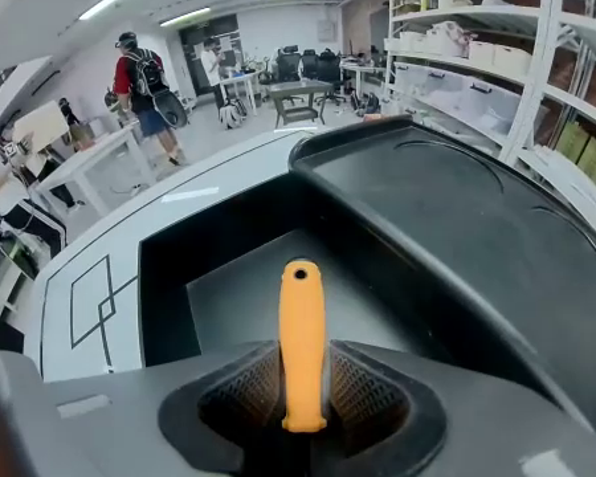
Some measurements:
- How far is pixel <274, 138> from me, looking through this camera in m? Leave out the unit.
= 0.35
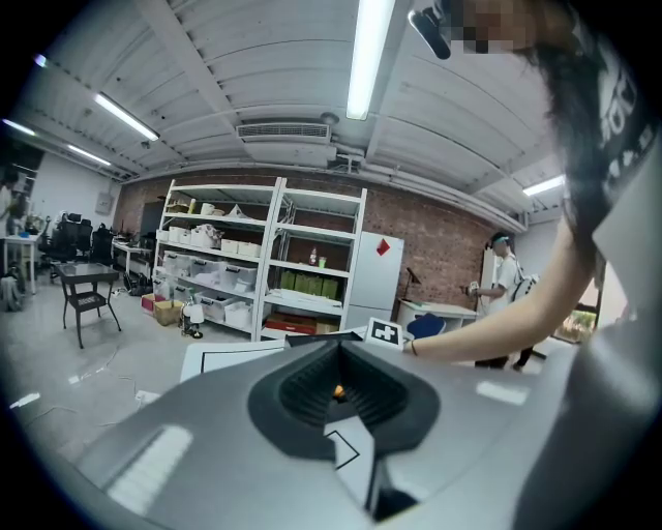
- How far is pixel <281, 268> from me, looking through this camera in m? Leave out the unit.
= 2.27
